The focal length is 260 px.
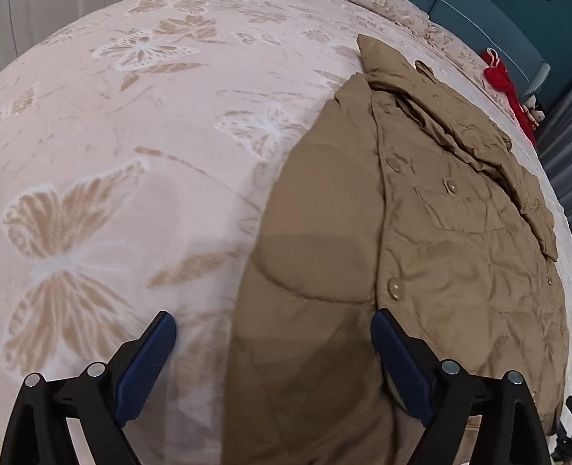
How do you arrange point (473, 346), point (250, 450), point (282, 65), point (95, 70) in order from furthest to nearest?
point (282, 65) > point (95, 70) > point (473, 346) > point (250, 450)

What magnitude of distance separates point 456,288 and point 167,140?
21.5cm

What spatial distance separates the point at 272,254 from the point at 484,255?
0.182m

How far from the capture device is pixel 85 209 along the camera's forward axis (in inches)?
4.34

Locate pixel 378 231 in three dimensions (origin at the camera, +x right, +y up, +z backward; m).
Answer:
(0.054, 0.001, -0.147)

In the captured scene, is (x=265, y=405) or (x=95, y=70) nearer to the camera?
(x=265, y=405)

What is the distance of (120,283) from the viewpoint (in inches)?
4.01

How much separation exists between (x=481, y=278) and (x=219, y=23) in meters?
0.424

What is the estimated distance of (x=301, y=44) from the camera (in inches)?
11.87

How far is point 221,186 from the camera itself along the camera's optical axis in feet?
0.485

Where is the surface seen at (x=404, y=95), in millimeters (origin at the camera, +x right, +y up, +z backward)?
(140, 161, -254)

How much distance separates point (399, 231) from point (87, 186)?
0.622ft

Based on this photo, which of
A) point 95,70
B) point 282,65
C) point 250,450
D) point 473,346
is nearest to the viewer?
point 250,450

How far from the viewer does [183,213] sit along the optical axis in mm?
131

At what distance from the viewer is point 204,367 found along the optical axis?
9.9cm

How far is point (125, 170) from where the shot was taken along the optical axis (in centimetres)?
13.0

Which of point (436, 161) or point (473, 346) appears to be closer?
point (473, 346)

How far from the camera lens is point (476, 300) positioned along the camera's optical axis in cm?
14.8

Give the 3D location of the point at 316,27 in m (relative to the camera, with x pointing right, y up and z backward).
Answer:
(0.062, 0.391, -0.382)

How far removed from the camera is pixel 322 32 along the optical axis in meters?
0.374

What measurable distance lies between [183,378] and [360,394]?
81 mm

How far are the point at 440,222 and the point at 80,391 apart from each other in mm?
221

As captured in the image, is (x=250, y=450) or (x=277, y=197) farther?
(x=277, y=197)
